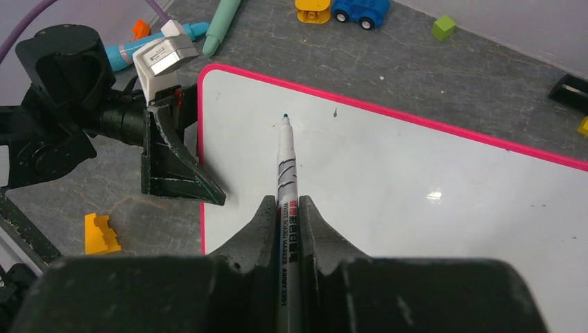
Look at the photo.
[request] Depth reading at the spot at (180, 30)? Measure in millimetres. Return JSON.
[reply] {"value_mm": 294}
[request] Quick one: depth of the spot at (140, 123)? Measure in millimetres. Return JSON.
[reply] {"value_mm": 321}
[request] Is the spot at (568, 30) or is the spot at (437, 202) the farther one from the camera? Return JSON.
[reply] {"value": "spot at (568, 30)"}
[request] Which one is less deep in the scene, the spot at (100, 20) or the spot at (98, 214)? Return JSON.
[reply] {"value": "spot at (98, 214)"}
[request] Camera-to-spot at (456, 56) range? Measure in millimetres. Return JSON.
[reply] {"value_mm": 492}
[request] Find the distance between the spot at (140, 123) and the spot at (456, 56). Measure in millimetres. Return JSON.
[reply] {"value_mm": 487}
